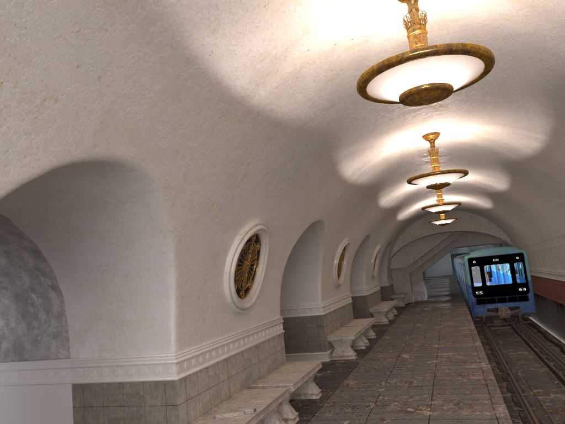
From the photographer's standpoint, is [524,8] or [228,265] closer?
[524,8]

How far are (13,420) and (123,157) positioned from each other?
148 inches

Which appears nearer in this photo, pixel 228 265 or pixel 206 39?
pixel 206 39

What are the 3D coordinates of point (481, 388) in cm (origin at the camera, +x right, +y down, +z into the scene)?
(286, 254, 701)

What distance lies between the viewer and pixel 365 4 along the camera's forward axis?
3945 millimetres

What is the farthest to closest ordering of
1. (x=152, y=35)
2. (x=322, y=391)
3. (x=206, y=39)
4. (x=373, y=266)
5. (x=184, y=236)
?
1. (x=373, y=266)
2. (x=322, y=391)
3. (x=184, y=236)
4. (x=206, y=39)
5. (x=152, y=35)

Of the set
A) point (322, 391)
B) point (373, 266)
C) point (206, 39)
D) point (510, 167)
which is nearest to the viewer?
point (206, 39)

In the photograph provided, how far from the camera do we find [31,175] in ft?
9.73

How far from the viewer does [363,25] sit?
4.25 m

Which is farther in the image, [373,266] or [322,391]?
[373,266]

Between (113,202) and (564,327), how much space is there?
14653mm

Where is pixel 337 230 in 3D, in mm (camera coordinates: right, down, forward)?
(1240, 413, 10938)

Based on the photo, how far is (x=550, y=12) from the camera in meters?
4.08

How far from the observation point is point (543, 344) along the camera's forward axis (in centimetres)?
1405

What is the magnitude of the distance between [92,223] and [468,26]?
399 centimetres

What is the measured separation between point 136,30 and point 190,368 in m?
3.48

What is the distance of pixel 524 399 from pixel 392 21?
7727 mm

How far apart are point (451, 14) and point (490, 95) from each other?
237 cm

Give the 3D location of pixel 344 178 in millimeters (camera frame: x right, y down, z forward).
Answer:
(1101, -602, 8683)

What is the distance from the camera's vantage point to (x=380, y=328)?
1500 centimetres

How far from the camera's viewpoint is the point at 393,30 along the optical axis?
176 inches

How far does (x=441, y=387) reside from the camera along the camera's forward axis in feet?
24.0

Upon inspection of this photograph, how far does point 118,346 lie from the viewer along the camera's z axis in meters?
5.12
